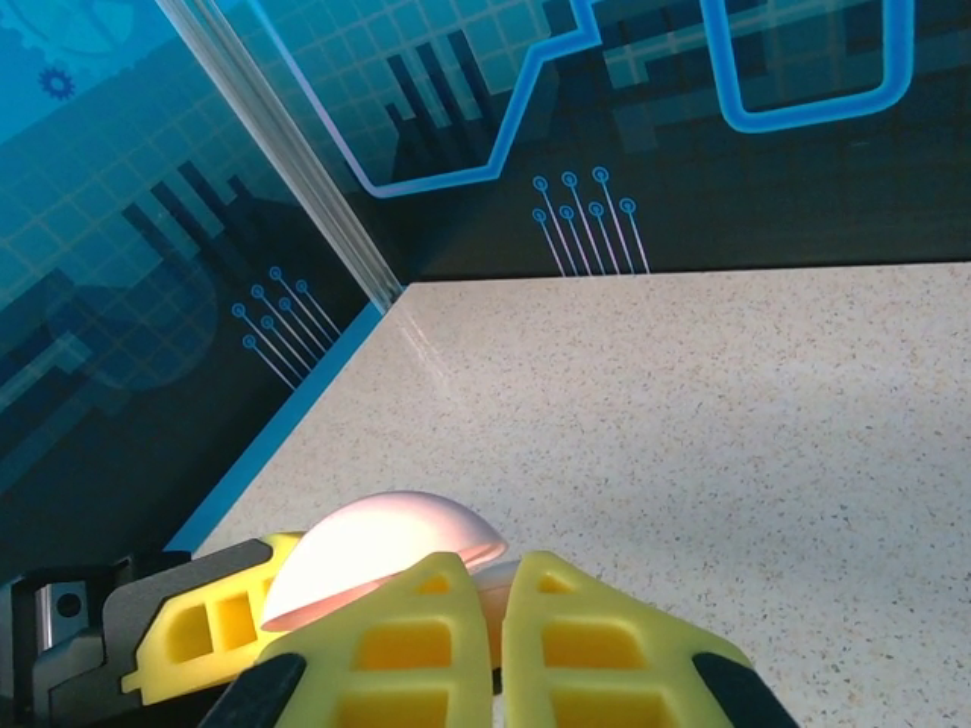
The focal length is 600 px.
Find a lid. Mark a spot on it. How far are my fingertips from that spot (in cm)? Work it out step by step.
Where the fingertips would meet: pixel (496, 590), depth: about 9.3 cm
Lid: pixel (372, 539), depth: about 10.6 cm
Ahead = object depth - fingertip depth = 10.6 - 9.3 = 1.3 cm
Right of the fingertips: about -2.2 cm
Down from the fingertips: about -0.4 cm
Distance = sqrt(ahead^2 + right^2 + down^2) = sqrt(1.3^2 + (-2.2)^2 + (-0.4)^2) = 2.6 cm
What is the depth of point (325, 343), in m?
0.873
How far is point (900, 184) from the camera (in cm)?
47.2
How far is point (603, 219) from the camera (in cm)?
64.5
